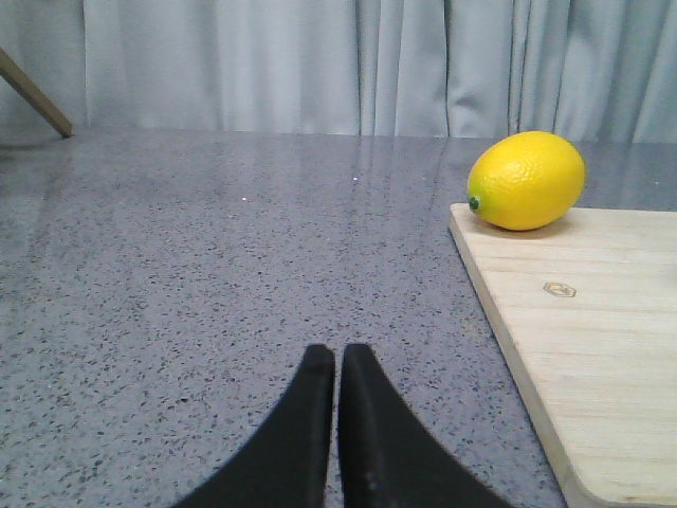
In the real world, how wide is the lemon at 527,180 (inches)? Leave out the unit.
3
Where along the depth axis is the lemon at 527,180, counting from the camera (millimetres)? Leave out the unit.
344
